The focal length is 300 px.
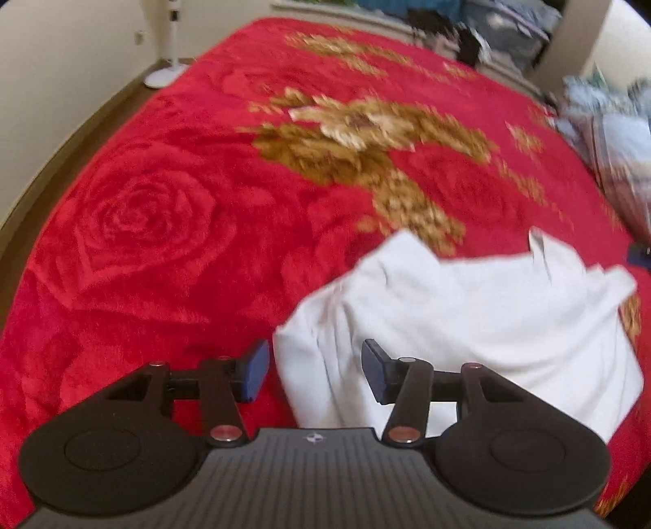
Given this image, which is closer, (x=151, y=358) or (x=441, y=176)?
(x=151, y=358)

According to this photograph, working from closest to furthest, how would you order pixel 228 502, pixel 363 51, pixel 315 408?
pixel 228 502 < pixel 315 408 < pixel 363 51

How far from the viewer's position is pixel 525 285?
0.946 ft

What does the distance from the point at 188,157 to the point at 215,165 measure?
1.49 inches

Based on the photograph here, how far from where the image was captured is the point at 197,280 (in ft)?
0.735

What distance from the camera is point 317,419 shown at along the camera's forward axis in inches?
6.22

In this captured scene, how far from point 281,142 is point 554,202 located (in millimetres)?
541

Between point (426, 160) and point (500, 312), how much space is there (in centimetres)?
25.7

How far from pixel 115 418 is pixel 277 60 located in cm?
74.6

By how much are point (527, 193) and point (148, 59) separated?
2.041m

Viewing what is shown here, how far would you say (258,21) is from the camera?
0.923 metres

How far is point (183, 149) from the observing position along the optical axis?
315mm

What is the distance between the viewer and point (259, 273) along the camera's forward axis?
0.240 m

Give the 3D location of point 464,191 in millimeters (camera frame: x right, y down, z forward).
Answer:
(207, -115, 385)

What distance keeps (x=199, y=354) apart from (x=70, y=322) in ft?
0.388

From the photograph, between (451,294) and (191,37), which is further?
(191,37)

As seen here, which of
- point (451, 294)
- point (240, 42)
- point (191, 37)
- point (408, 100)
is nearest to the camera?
point (451, 294)

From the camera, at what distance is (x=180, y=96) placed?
41.2 centimetres

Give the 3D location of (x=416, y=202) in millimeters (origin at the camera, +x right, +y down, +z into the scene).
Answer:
(116, -82, 340)

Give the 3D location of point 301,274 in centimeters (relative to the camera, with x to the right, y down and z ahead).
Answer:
(-1.4, 0.2, 24.8)

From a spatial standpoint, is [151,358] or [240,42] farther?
[240,42]

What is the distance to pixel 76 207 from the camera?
0.249 meters

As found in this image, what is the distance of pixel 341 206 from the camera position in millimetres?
309
